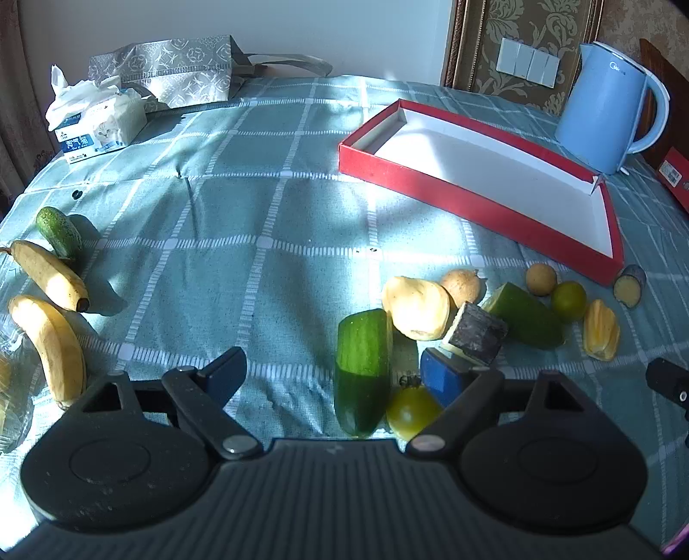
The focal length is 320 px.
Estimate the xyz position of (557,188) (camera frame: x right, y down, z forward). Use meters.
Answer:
(0.293, -0.112, 0.338)

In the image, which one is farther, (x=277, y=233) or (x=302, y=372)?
(x=277, y=233)

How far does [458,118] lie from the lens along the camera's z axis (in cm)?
38.3

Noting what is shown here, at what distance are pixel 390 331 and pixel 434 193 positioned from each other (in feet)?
0.518

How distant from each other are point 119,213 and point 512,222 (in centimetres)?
39.5

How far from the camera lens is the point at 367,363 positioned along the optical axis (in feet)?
0.534

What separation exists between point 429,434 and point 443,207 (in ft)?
0.855

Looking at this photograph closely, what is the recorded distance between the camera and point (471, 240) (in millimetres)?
271

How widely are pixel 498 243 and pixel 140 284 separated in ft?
1.038

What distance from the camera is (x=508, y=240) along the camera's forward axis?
0.901 feet

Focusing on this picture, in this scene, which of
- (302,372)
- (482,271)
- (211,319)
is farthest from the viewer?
(482,271)

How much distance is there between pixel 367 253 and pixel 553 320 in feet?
0.512

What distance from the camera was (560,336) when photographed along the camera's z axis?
0.622 feet

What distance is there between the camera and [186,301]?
0.725 feet

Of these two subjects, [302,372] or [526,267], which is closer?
[302,372]

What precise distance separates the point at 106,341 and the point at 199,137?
0.303 metres

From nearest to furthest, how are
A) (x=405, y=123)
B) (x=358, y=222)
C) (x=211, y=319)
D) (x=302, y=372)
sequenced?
(x=302, y=372) < (x=211, y=319) < (x=358, y=222) < (x=405, y=123)

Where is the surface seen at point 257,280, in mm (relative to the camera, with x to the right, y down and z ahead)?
(-56, 5, 229)

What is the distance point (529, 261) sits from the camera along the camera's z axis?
0.260 metres

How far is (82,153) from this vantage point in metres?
0.361

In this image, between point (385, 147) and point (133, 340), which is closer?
point (133, 340)

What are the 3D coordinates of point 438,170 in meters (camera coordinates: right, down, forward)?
(0.118, -0.117, 0.339)

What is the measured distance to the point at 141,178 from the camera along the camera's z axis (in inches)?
12.77
